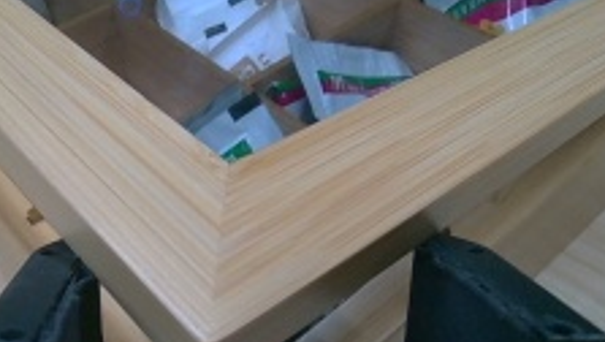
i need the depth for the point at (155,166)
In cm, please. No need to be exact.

8 centimeters

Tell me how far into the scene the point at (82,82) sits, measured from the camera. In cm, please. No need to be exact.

10 centimeters

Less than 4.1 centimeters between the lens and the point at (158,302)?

no

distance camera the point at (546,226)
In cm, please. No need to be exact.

18 centimeters

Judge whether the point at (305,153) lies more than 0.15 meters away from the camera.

no

